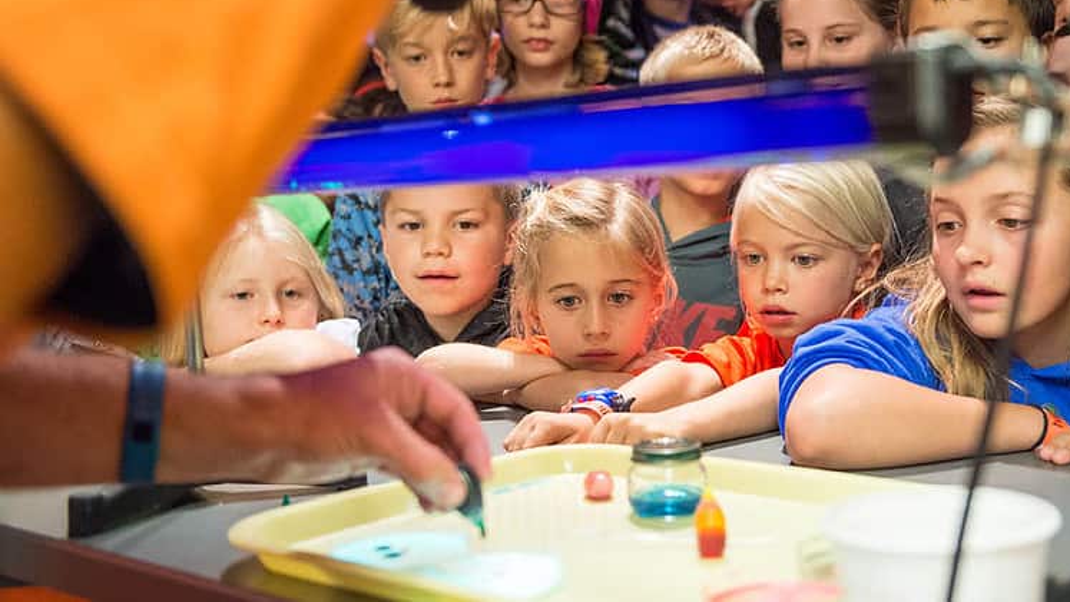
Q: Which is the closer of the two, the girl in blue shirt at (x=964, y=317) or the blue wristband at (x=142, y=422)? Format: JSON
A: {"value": "blue wristband"}
